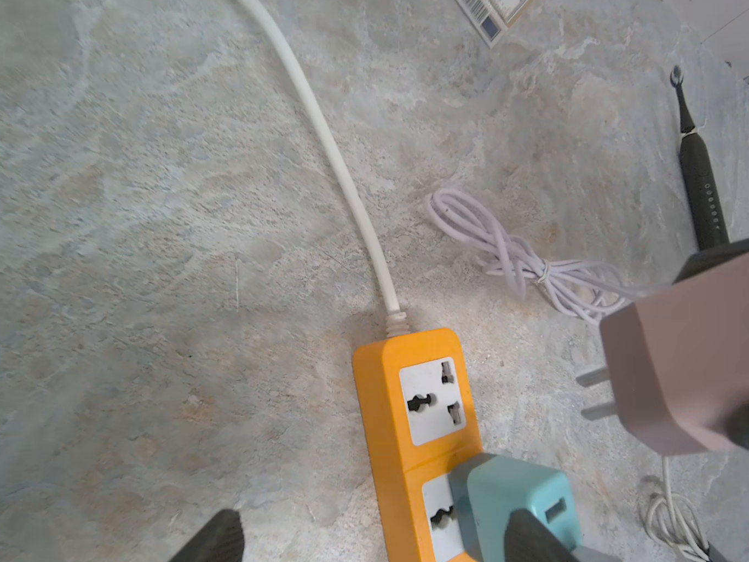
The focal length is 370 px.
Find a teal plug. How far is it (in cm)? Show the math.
Position in the image: (498, 485)
Opposite edges: (459, 523), (572, 494)
Apparent span = sqrt((572 - 459)**2 + (523 - 494)**2) = 117 px
Real span ~ 5.0 cm
Depth = focal length * real span / apparent span = 370 * 5.0 / 117 = 15.8 cm
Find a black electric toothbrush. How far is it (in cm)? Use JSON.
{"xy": [699, 181], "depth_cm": 40.1}
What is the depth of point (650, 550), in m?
0.275
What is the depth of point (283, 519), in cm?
16.0
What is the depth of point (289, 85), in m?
0.196
